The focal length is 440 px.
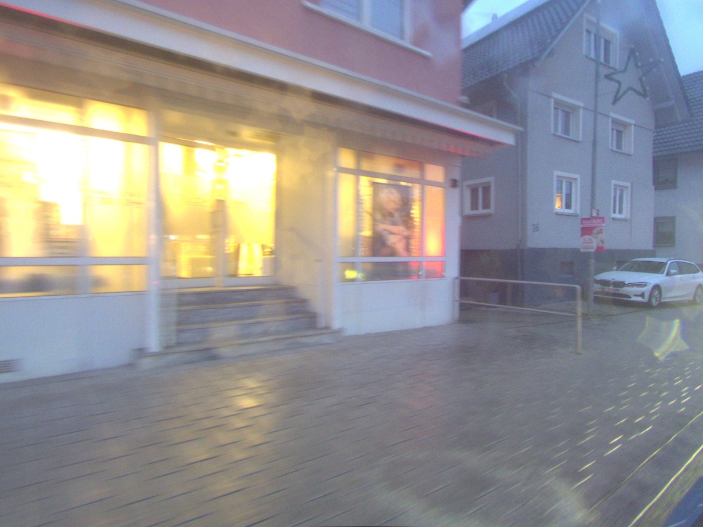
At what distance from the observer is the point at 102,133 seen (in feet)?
15.9

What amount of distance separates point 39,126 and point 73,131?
0.93 feet

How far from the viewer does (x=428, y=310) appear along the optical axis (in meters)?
7.86

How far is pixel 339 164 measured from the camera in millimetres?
6332

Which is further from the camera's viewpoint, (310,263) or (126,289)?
(310,263)

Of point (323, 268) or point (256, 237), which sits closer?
point (323, 268)

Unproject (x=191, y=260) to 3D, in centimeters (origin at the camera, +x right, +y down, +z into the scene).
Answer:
(-275, -6, 762)

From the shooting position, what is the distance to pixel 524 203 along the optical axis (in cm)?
1282

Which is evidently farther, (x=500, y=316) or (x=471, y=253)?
(x=471, y=253)

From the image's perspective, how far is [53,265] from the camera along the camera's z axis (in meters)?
4.65

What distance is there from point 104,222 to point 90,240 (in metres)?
0.24

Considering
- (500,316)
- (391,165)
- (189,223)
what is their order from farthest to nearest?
(500,316), (391,165), (189,223)

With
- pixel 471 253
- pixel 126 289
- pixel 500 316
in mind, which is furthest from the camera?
pixel 471 253

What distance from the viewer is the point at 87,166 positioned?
4.76m

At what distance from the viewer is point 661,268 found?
13.0 m

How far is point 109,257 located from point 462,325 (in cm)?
589

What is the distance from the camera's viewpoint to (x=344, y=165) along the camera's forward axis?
6691mm

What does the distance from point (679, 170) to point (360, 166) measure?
21.6 m

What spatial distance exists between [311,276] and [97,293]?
2.88 m

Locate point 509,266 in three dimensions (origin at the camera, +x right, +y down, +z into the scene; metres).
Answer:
(4.82, 0.08, 13.11)

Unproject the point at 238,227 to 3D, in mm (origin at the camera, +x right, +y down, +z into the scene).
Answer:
(-1769, -548, 6892)

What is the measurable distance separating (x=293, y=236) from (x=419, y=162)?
2699 mm

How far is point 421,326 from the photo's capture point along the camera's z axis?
7688mm
